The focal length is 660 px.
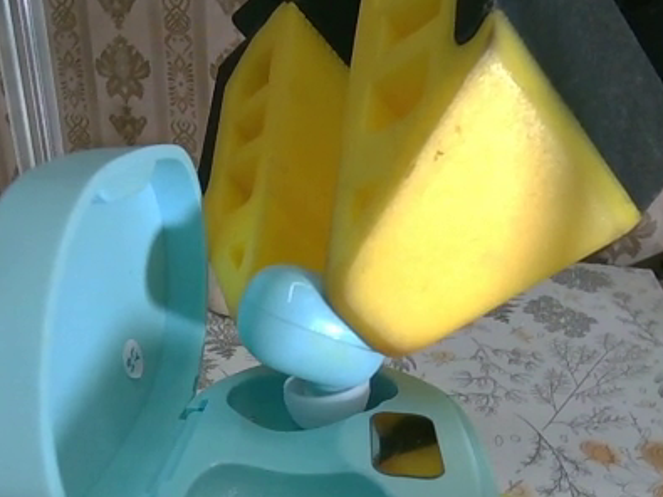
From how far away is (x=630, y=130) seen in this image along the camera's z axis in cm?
9.3

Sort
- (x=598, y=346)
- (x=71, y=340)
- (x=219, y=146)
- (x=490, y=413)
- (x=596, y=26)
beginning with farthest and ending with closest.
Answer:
(x=598, y=346)
(x=490, y=413)
(x=219, y=146)
(x=596, y=26)
(x=71, y=340)

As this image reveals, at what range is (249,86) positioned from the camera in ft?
0.398

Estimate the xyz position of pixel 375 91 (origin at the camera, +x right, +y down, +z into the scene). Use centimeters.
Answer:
(0.6, -2.1, 8.9)

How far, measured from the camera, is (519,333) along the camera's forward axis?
525 mm

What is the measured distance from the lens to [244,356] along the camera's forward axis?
0.478m

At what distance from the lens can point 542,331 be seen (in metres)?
0.529

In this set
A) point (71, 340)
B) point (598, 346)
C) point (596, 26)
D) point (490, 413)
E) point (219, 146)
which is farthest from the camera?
point (598, 346)

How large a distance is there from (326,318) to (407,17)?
0.141ft

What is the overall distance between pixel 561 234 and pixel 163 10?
0.720m

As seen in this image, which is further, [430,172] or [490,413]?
[490,413]

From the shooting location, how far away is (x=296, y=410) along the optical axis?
88 millimetres

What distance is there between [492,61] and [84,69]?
0.779m

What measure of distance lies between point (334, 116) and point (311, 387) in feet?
0.164

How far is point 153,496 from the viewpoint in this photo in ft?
0.221

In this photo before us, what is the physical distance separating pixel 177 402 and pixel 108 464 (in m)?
0.017

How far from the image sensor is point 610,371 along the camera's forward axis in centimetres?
47.4

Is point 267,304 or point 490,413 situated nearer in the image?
point 267,304

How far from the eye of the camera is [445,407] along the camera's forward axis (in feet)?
0.289

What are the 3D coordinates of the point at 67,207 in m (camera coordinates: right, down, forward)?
(-0.022, -0.003, 0.054)

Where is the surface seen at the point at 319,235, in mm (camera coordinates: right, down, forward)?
(-2, -2, 105)

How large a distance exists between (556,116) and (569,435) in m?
0.369
